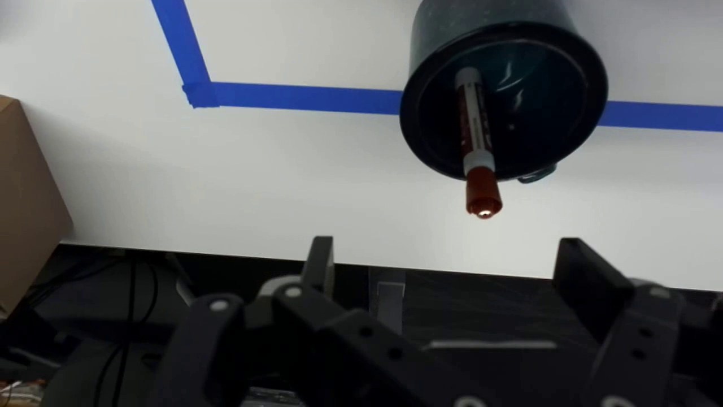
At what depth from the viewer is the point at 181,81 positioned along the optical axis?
332 millimetres

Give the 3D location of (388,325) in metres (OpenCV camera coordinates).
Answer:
(0.060, 0.285, 0.982)

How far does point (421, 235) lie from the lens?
17.83 inches

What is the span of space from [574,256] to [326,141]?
25.4 cm

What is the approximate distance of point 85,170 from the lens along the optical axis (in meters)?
0.429

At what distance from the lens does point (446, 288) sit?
195.9 centimetres

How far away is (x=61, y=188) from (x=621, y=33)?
0.541 meters

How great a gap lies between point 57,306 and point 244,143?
114.8 cm

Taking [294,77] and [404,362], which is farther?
[294,77]

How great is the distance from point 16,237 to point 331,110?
34.8 cm

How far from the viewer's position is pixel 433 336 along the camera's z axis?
2.360 meters

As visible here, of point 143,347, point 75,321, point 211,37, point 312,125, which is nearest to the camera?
point 211,37

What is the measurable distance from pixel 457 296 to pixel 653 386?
2014mm

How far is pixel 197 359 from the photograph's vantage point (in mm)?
89

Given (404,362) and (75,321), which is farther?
(75,321)

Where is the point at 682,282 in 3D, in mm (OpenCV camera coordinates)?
(363, 88, 472)

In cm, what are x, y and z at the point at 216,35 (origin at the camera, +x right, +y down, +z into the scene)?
(-10.6, -12.2, 29.8)

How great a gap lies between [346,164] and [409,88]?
17.4 cm

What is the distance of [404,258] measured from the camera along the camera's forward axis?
0.491 m

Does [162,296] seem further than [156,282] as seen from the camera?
Yes

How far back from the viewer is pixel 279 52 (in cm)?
30.3

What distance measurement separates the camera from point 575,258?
144 millimetres

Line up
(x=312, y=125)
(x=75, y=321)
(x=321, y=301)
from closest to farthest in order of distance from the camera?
(x=321, y=301) < (x=312, y=125) < (x=75, y=321)
